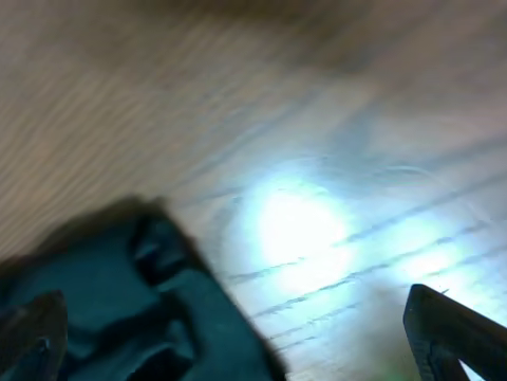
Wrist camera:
In the pointing direction, the distance still to close between the jaws and the dark cloth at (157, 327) is 68mm.
For alignment with the dark cloth, the direction of travel is left.
